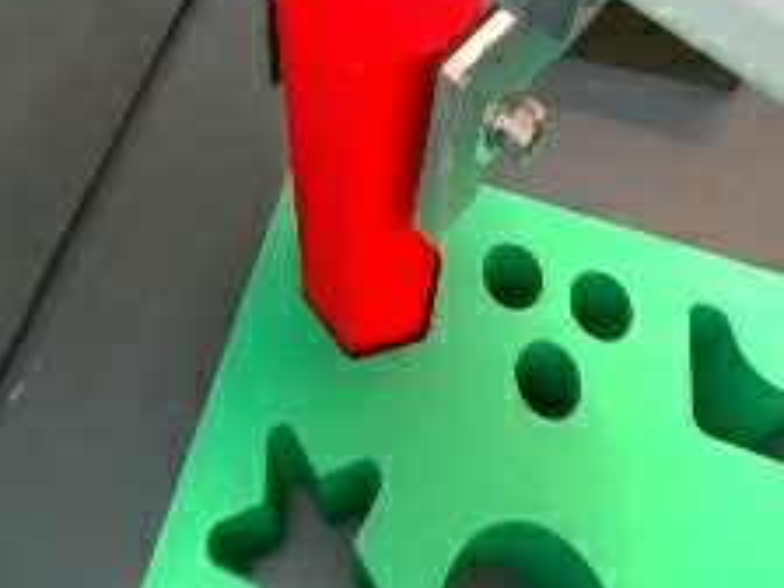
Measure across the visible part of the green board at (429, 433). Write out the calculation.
Real size ≈ 20.7 cm
Endpoints: (201, 433), (771, 433)
Size in pixels = 771 − 201 = 570 px
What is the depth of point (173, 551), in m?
0.169
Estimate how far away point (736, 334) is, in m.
0.190
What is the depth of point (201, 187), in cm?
29.4
